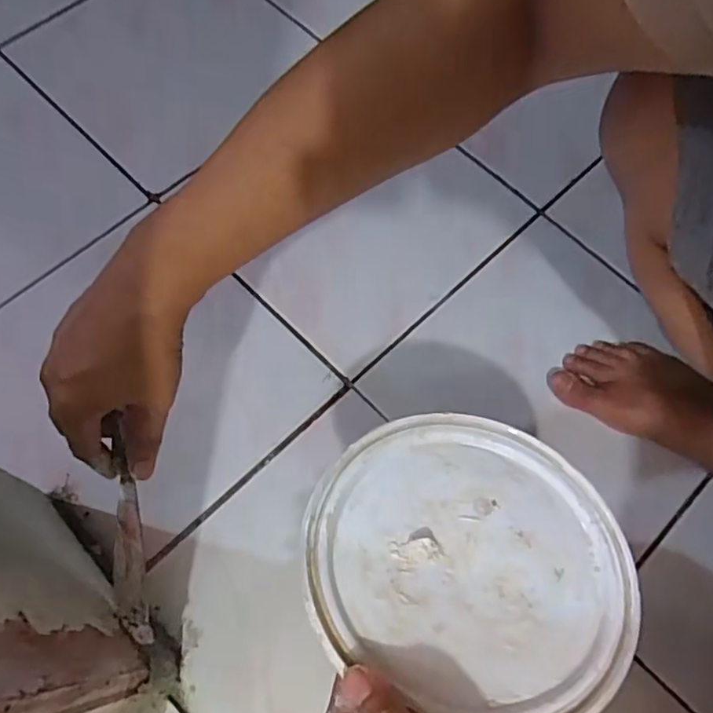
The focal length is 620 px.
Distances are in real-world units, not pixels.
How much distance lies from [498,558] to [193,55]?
2.460ft

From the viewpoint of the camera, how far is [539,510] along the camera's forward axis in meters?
0.36

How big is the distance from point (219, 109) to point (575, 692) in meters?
0.80

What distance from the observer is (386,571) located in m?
0.33

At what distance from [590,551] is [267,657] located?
0.974ft

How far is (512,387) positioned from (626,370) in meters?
0.11

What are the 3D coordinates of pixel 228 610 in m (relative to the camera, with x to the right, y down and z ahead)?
(-0.109, 0.217, 0.513)

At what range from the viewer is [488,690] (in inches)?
11.65

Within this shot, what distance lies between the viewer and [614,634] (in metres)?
0.32

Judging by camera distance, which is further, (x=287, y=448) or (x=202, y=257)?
(x=287, y=448)

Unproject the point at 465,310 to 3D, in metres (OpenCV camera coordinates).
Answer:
(0.113, -0.047, 0.650)

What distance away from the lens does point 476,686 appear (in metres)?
0.30

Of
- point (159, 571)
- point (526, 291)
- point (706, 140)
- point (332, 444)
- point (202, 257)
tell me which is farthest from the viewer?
point (526, 291)

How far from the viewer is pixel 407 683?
293 mm

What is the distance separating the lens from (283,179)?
309 millimetres

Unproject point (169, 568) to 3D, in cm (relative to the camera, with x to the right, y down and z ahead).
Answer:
(-16.3, 18.5, 52.3)

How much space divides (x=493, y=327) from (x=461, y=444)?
0.29 metres

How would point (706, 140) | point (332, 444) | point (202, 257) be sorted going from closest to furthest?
point (706, 140)
point (202, 257)
point (332, 444)

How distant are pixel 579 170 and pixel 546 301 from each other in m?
0.17

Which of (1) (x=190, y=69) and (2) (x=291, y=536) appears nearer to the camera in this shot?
(2) (x=291, y=536)

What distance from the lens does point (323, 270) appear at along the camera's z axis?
0.76 m

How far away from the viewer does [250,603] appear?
51.6 cm

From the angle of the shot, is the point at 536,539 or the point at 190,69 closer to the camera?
the point at 536,539
